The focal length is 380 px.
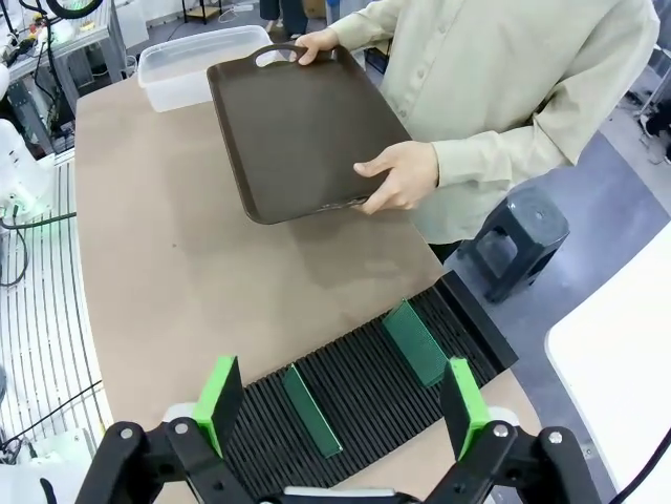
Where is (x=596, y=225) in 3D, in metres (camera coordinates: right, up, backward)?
(1.615, 0.228, -1.924)

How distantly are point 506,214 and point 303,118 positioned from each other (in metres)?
1.065

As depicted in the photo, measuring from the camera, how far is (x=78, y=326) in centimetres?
65.2

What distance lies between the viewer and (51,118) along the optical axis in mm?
1676

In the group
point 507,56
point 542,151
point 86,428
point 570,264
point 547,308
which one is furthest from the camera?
point 570,264

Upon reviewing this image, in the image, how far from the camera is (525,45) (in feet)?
1.381

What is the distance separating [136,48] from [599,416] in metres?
3.467

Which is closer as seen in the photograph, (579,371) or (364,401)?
(364,401)

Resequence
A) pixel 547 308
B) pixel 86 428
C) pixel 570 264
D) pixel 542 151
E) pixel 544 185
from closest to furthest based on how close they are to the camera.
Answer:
pixel 542 151 < pixel 86 428 < pixel 547 308 < pixel 570 264 < pixel 544 185

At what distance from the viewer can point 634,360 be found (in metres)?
0.578

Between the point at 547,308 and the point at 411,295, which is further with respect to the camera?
the point at 547,308

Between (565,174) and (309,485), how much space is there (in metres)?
2.442

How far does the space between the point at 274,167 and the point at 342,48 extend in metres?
0.337

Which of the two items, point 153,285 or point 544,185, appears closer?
point 153,285

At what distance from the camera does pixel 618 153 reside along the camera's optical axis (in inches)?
92.88

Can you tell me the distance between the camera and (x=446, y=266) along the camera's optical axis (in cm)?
167.3

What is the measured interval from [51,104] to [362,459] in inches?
96.98

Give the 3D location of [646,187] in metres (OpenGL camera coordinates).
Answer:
(2.486, 0.596, -2.213)

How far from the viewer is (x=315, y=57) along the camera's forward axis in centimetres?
69.1

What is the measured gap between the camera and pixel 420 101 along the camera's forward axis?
1.962 feet

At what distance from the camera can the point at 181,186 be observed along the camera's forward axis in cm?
68.1

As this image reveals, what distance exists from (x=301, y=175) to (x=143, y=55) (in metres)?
0.592

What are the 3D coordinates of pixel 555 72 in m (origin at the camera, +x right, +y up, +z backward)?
(0.322, 0.277, -0.434)
